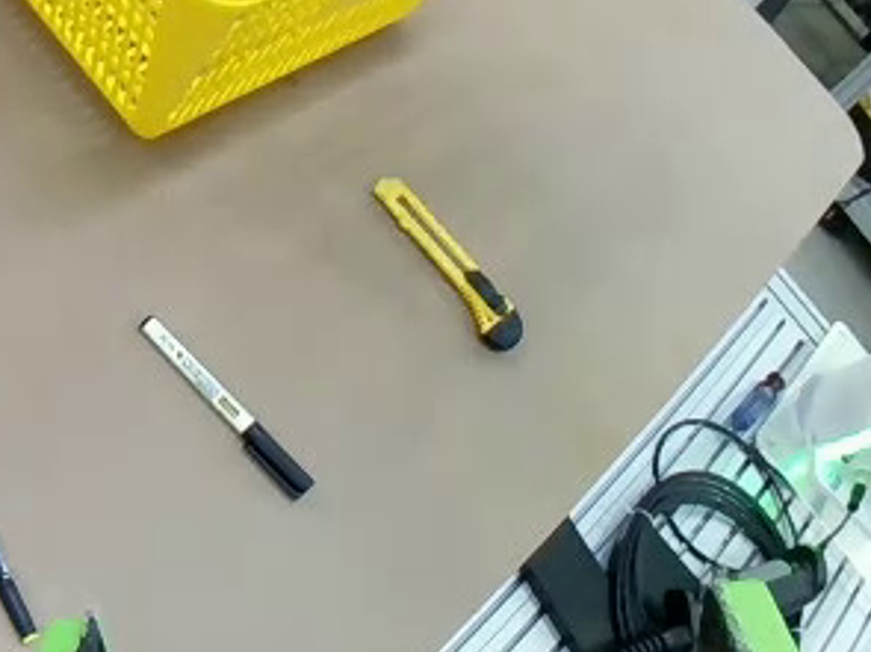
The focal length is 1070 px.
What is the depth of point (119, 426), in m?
0.59
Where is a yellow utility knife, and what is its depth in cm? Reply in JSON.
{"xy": [450, 264], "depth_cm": 72.5}
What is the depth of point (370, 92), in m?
0.79
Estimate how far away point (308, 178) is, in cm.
72.4
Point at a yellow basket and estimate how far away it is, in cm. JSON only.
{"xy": [122, 51], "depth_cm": 62.0}
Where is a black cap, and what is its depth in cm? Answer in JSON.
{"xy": [279, 461], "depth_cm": 60.6}
